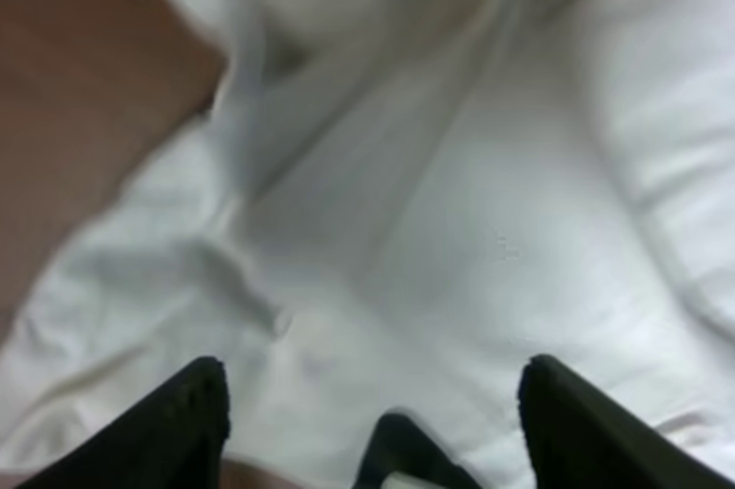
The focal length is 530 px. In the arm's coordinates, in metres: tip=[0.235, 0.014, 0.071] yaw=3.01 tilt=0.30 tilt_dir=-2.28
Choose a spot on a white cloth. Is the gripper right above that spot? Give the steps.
White cloth: pixel (377, 236)
Spot straight below the gripper: (329, 246)
Error right in the image ≈ 0.016 m
Error up in the image ≈ 0.003 m
Image right, in the arm's axes = (cos(yaw), sin(yaw)) = (cos(3.01), sin(3.01)) = (-0.991, 0.131)
Image up, in the arm's axes = (-sin(yaw), cos(yaw)) = (-0.131, -0.991)
Move = error right × image right + error up × image up = 0.016 × (-0.991, 0.131) + 0.003 × (-0.131, -0.991) = (-0.016, -0.001) m
Goal = tip + move = (0.235, 0.014) + (-0.016, -0.001) = (0.219, 0.013) m
Length of the move = √((-0.016)² + (-0.001)²) = 0.016 m
Lined up (within 0.02 m)? 0.016 < 0.02, so yes
